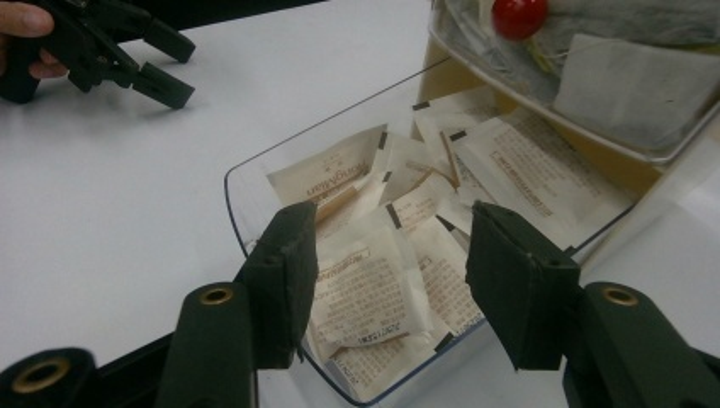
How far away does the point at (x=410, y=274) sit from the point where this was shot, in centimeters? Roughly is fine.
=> 14 centimeters, roughly.
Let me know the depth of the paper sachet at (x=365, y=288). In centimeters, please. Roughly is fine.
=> Somewhere near 15 centimeters.
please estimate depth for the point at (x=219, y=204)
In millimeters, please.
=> Its depth is about 237 millimeters.
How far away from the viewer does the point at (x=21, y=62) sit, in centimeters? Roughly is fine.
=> That's 27 centimeters.
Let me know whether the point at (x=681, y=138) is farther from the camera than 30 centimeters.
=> no
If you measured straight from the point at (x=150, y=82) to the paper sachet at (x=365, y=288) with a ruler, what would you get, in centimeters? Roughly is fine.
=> I get 24 centimeters.
